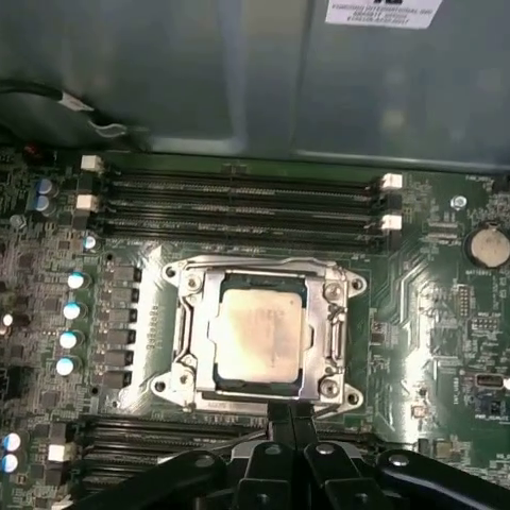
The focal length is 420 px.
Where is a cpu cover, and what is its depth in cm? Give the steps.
Pixel: (199, 333)
Endpoints: (255, 413), (259, 258)
Size in the image = sqrt((259 - 255)**2 + (413 - 258)**2) = 155 px
Physical size ~ 7.5 cm
Depth = focal length * physical size / size in the image = 420 * 7.5 / 155 = 20.3 cm
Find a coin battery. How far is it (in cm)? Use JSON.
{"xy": [486, 248], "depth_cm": 21.0}
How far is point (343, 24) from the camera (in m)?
0.123
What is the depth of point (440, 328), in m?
0.210
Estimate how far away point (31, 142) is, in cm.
20.9
